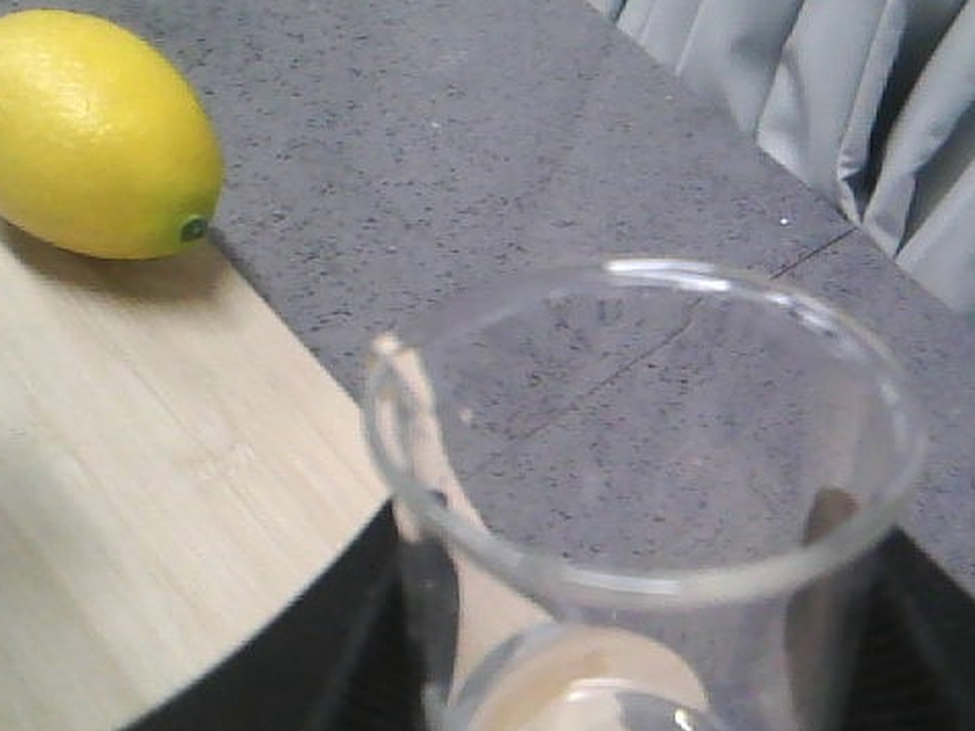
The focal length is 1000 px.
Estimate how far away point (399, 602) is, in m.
0.095
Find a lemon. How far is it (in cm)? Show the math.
Position in the image: (95, 138)
Edge pixels: (99, 19), (99, 255)
Size in the image = 255 - 19 = 236 px
Physical size ≈ 6.9 cm
Distance from the camera = focal length × physical size / size in the image = 1000 × 6.9 / 236 = 29.2 cm
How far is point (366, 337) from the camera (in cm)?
36.2
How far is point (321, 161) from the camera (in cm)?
42.2
